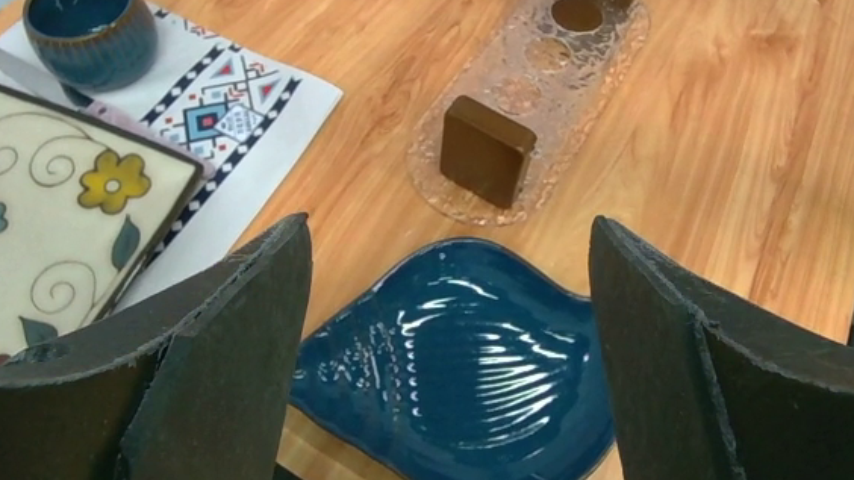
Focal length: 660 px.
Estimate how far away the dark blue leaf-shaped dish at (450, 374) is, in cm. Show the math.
Actual size ≈ 16.8 cm
Edge pixels: (356, 300), (602, 457)
Apparent size = √((602 - 356)² + (457 - 300)²) = 292 px
Depth = focal length × actual size / apparent size = 660 × 16.8 / 292 = 38.0 cm
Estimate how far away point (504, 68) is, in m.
0.533
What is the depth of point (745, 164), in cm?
51.2
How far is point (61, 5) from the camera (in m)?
0.488
